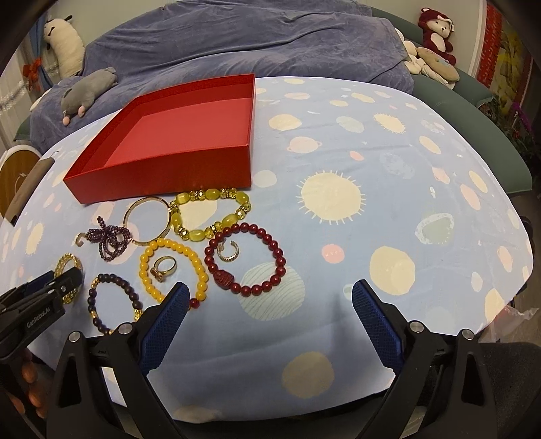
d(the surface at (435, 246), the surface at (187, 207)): 25.4 centimetres
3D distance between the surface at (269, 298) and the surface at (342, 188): 13.0 centimetres
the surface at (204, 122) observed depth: 28.2 centimetres
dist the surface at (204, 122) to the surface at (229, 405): 34.2 centimetres
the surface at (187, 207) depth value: 19.5 centimetres
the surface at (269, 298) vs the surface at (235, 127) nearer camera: the surface at (269, 298)
